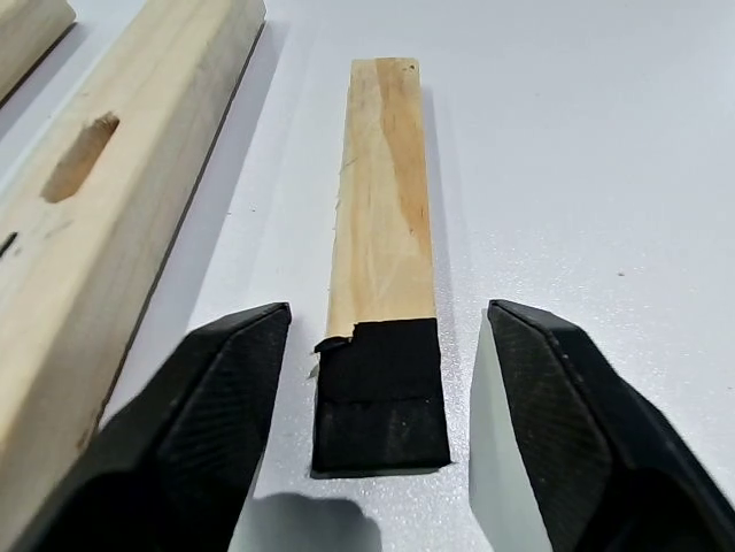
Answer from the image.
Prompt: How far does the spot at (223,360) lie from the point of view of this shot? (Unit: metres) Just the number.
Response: 0.066

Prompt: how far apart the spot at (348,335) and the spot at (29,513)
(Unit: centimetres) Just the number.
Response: 7.4

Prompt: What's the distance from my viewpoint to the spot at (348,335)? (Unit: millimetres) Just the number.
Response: 88

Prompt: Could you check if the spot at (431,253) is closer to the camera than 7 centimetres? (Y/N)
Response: N

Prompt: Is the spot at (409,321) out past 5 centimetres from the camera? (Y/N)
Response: Y

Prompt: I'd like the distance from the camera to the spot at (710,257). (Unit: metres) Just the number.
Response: 0.114

